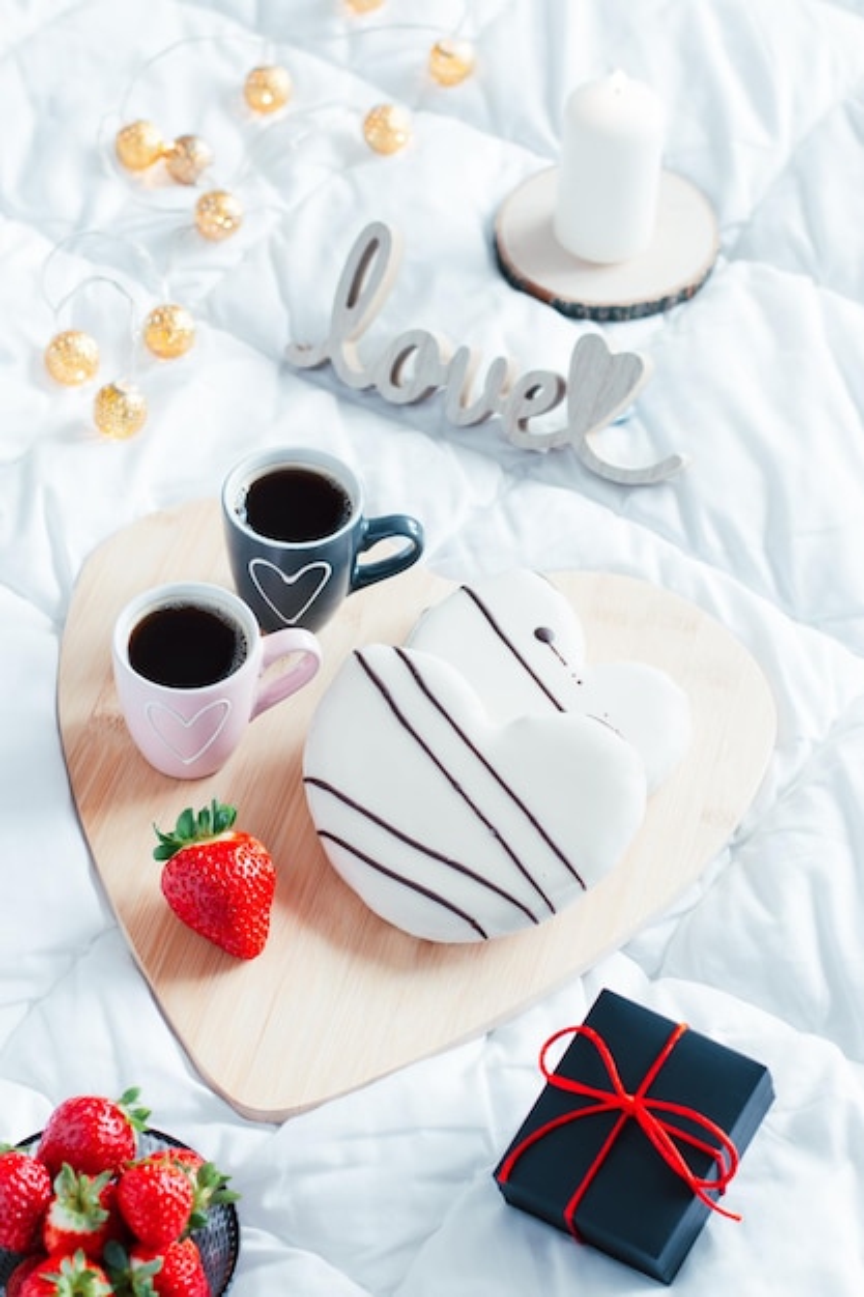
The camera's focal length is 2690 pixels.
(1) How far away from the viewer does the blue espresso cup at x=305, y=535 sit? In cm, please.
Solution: 114.2 centimetres.
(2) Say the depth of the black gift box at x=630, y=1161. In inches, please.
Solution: It's roughly 39.0 inches from the lens.
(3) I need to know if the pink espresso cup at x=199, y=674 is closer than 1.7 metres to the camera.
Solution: yes
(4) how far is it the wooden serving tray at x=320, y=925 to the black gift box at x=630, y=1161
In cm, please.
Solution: Estimated: 16.7 centimetres.
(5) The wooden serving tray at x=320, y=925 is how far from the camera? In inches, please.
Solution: Close to 42.5 inches.
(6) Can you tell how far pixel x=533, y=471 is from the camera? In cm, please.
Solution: Roughly 127.1 centimetres.
